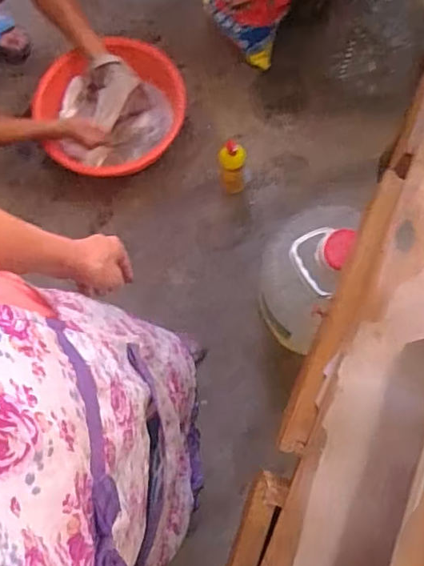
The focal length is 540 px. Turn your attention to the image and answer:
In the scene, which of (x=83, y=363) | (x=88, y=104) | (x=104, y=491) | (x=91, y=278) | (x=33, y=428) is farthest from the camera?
(x=88, y=104)

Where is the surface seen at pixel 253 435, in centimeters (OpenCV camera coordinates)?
(9.6, 33.9, 125.1)

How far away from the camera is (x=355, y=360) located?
563 millimetres

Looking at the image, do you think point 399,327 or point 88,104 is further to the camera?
point 88,104

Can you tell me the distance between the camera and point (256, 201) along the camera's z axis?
141.5 cm

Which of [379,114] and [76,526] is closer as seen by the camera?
[76,526]

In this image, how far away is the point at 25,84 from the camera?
165.1cm

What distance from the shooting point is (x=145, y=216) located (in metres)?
1.450

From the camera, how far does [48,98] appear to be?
1.493 metres

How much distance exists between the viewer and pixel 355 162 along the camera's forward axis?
1.409 metres

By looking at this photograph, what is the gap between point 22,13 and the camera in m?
1.471

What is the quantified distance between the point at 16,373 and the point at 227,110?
55.21 inches

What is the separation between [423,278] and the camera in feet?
1.773

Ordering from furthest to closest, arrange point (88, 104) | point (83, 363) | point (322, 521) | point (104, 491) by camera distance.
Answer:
point (88, 104), point (322, 521), point (83, 363), point (104, 491)

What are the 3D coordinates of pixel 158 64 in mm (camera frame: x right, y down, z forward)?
(-135, -566, 1353)

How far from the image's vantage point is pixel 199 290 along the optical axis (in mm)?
1383

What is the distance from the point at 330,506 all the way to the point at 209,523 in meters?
0.668

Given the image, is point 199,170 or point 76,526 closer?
point 76,526

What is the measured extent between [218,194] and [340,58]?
1.697 ft

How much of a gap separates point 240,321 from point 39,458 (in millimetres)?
1110

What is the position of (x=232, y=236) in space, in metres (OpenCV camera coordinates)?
(0.056, -0.127, 1.402)

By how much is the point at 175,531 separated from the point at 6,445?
0.505 metres

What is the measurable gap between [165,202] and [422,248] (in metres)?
0.987
